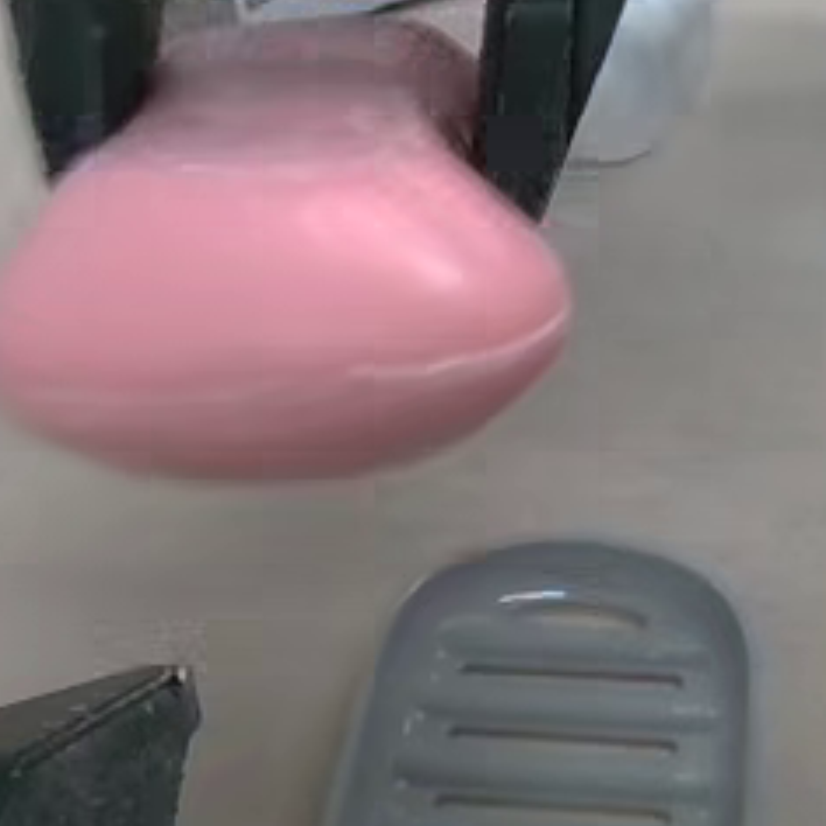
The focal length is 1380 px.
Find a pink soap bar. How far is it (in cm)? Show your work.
Pixel: (274, 285)
Opposite edges: (1, 278), (535, 230)
Size in pixels = sqrt((535 - 1)**2 + (278 - 230)**2) = 536 px
Physical size ~ 4.2 cm
Depth = focal length * physical size / size in pixels = 1380 * 4.2 / 536 = 10.8 cm
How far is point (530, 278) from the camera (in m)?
0.110
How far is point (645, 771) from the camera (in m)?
0.189
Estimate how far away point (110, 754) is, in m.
0.085
